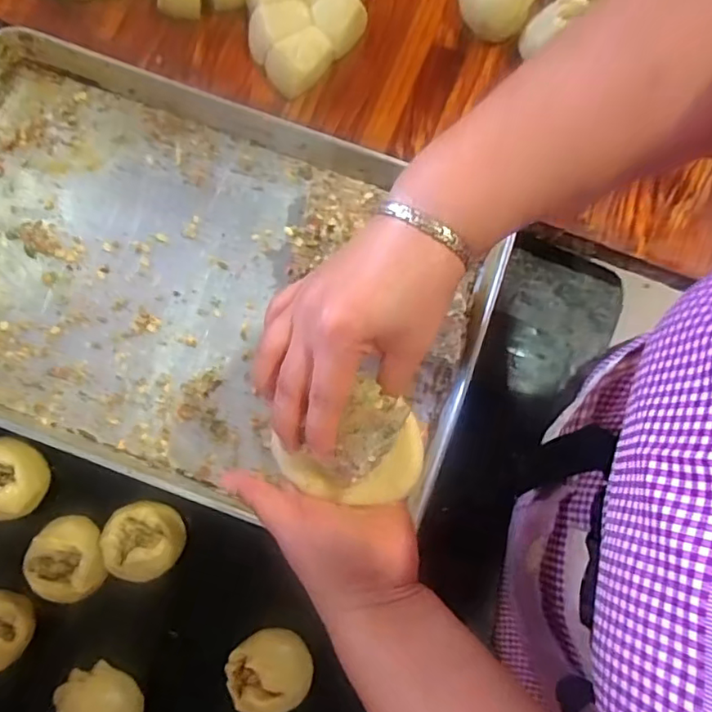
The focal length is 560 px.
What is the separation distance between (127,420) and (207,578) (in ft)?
0.967

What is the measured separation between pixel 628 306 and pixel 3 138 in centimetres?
81.0

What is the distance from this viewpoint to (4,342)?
573 millimetres

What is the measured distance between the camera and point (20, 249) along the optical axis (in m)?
0.596

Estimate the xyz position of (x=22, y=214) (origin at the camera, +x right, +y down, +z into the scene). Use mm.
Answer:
(-370, -156, 603)

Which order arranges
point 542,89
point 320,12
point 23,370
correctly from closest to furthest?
1. point 542,89
2. point 23,370
3. point 320,12

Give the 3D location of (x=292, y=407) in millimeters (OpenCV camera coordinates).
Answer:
(-40, 32, 341)

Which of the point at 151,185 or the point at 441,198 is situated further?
the point at 151,185

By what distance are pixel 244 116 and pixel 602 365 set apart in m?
0.467

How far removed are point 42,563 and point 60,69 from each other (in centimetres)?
54.4

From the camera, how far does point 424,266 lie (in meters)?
0.311

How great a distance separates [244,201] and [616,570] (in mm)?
525

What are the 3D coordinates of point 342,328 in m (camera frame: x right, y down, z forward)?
(-0.008, -0.014, 0.305)

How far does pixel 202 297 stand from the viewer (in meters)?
0.615

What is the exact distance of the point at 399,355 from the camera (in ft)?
1.093

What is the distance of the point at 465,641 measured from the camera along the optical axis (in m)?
0.324

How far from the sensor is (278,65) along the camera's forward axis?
62.0cm

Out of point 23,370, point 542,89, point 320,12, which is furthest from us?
point 320,12

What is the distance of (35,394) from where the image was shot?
0.563 meters

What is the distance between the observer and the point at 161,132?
643mm

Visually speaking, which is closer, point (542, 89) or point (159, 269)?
point (542, 89)

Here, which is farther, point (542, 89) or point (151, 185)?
point (151, 185)

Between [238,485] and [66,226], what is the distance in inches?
16.88
